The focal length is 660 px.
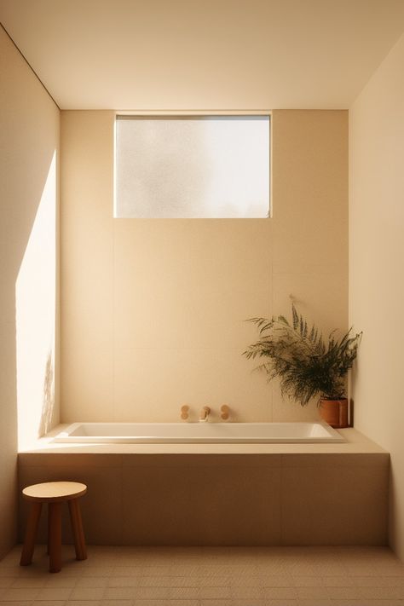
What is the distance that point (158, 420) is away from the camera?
4.48m

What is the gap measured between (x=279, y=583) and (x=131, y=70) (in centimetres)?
284

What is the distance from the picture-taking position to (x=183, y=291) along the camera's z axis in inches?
177

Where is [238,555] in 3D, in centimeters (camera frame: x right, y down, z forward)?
(18, 129, 334)

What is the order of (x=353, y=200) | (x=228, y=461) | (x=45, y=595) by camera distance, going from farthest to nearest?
(x=353, y=200), (x=228, y=461), (x=45, y=595)

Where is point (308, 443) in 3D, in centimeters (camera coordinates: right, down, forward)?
(60, 80, 372)

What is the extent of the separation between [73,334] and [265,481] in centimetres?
175

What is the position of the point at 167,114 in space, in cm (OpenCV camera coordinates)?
(-24, -130, 453)

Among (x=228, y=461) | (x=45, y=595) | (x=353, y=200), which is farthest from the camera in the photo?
(x=353, y=200)

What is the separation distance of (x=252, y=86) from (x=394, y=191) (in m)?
1.19

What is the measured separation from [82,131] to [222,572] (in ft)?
9.75

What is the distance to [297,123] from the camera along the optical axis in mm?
4504

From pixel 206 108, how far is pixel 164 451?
2.32 m

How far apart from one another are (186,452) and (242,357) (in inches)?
45.2

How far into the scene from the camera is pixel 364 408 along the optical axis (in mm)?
4043

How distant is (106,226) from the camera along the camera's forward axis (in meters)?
4.52

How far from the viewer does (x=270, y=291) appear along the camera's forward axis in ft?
14.8

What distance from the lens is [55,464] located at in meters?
3.52

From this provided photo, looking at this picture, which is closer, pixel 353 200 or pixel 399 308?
pixel 399 308

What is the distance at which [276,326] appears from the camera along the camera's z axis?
4508 mm

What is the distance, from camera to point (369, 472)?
350 cm

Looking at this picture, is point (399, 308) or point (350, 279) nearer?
point (399, 308)

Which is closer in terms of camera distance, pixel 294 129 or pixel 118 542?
pixel 118 542
